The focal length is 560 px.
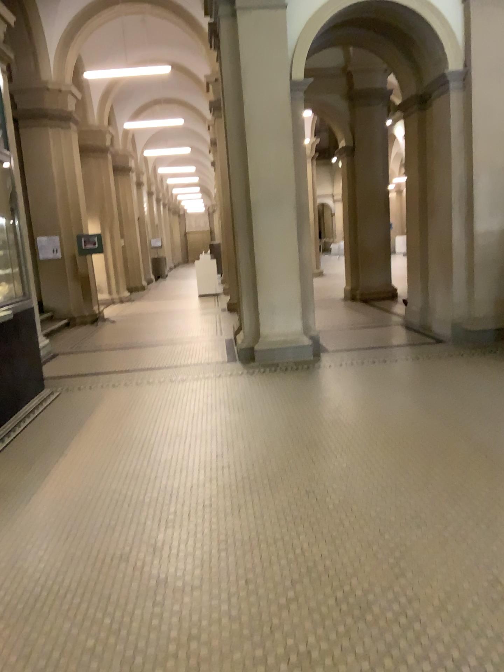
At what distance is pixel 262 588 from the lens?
2.36 meters

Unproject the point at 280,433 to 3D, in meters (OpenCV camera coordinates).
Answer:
(0.21, 0.74, 4.21)

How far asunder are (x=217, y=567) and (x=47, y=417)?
2912 mm

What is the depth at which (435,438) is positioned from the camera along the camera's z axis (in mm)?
3896

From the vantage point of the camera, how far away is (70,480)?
142 inches

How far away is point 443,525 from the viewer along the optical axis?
9.00ft

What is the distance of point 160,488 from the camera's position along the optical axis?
3396mm

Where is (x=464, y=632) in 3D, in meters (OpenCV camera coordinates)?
(0.76, 1.08, 2.03)

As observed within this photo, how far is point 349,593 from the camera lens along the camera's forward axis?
7.50 feet

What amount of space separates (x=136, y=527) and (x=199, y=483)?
0.58 metres

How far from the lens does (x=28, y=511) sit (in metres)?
3.22

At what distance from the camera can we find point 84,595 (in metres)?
2.40

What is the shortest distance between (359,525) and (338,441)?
1177mm

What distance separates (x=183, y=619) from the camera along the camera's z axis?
7.22ft

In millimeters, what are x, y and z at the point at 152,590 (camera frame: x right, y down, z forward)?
(-431, 1098, 2398)

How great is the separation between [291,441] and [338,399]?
1.04 meters
